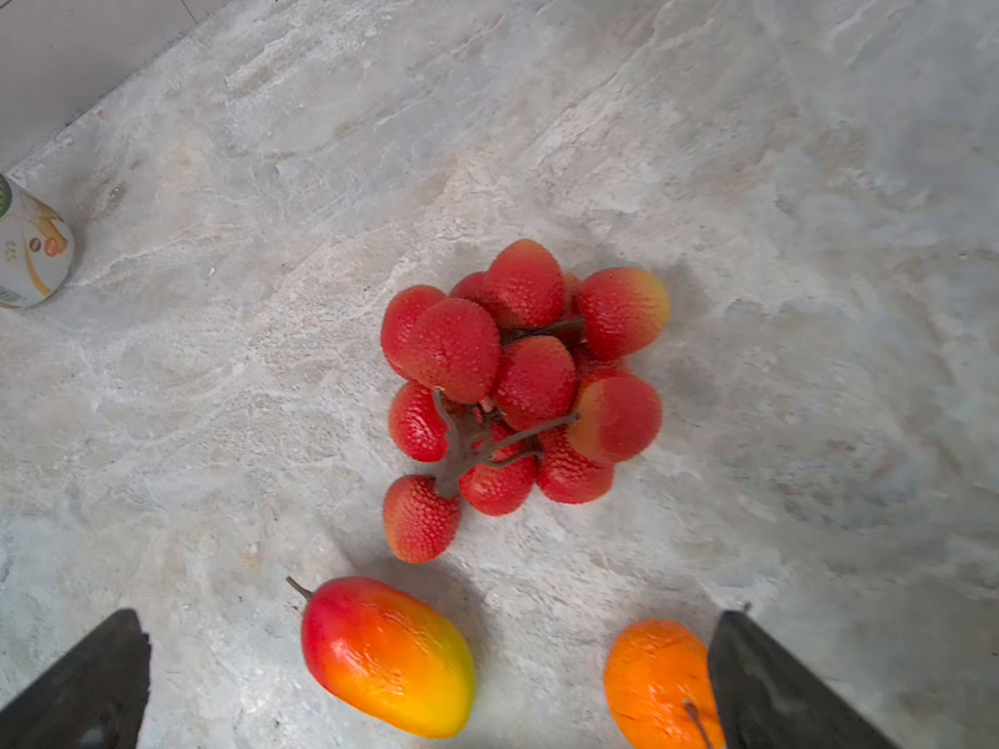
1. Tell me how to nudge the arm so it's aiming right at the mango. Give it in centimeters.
Left by 1.5 cm, then down by 12.8 cm
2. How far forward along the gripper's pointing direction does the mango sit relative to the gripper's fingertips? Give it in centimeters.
Around 8.6 cm
